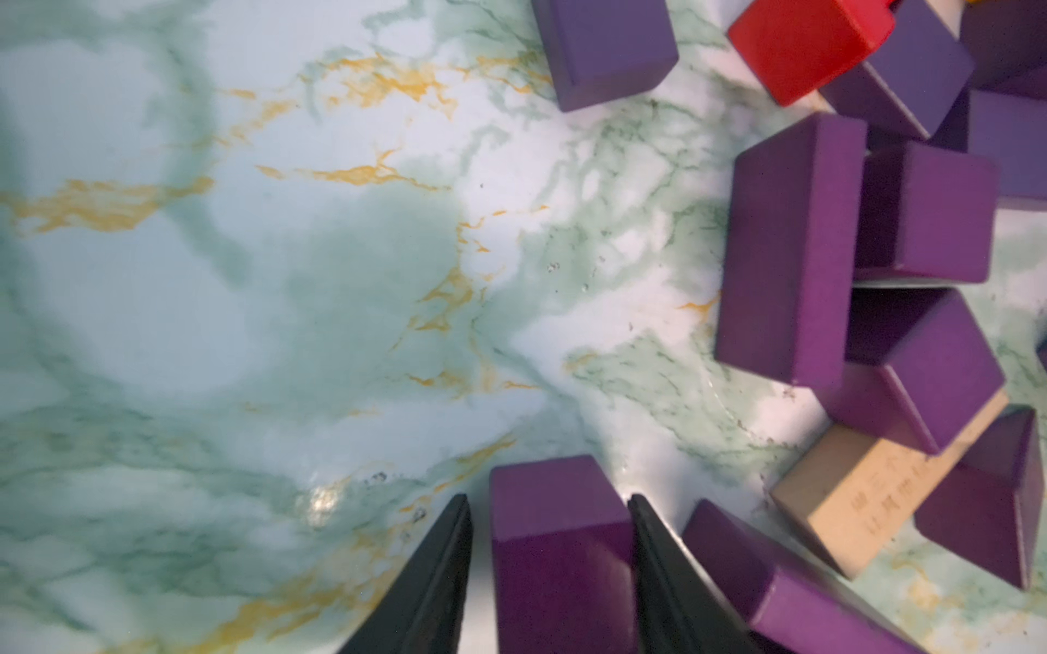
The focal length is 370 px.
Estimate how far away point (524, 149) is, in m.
0.10
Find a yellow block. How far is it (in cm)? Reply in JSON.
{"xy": [859, 484], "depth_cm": 10.7}
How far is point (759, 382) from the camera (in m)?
0.12
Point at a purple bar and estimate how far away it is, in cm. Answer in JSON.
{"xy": [794, 605], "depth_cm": 8.6}
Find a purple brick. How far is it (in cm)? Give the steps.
Pixel: (561, 523)
Edge pixels: (493, 560), (632, 553)
Size in the image = sqrt((632 - 493)^2 + (560 - 553)^2) = 139 px
Actual size ≈ 2.9 cm
Distance = focal length * actual size / size in the image = 370 * 2.9 / 139 = 7.7 cm
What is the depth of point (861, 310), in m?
0.10
